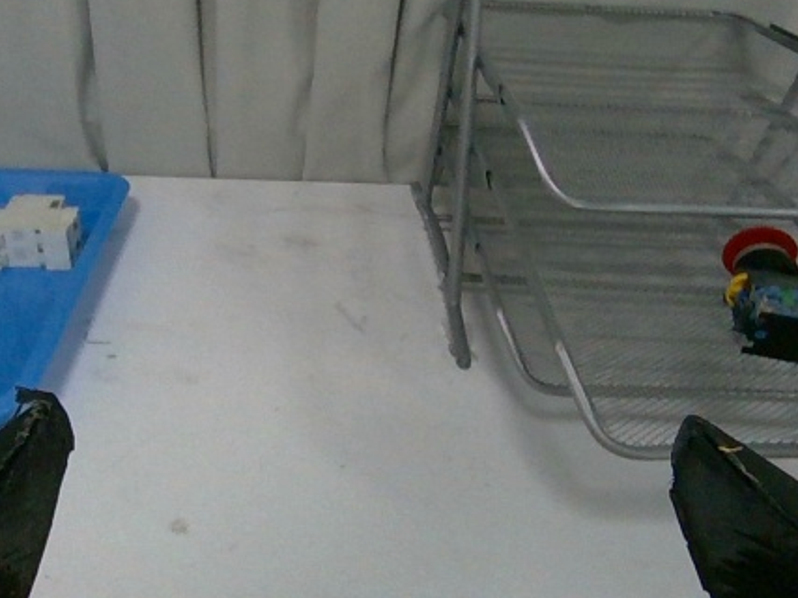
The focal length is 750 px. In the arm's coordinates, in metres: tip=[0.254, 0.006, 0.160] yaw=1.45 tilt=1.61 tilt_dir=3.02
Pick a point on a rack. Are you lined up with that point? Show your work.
Rack: at (591, 206)
Where the gripper would land if it went straight down: below the image
Error right in the image: about 0.148 m
Error up in the image: about 0.267 m
Image right, in the arm's axes = (cos(yaw), sin(yaw)) = (cos(1.45), sin(1.45)) = (0.121, 0.993)
Image up, in the arm's axes = (-sin(yaw), cos(yaw)) = (-0.993, 0.121)
Move = error right * image right + error up * image up = 0.148 * (0.121, 0.993) + 0.267 * (-0.993, 0.121) = (-0.247, 0.179) m
Target = tip + move = (0.254, 0.006) + (-0.247, 0.179) = (0.007, 0.185) m
Length of the move = sqrt((-0.247)^2 + 0.179^2) = 0.305 m
Lined up (within 0.02 m)? 0.305 >= 0.02, so no
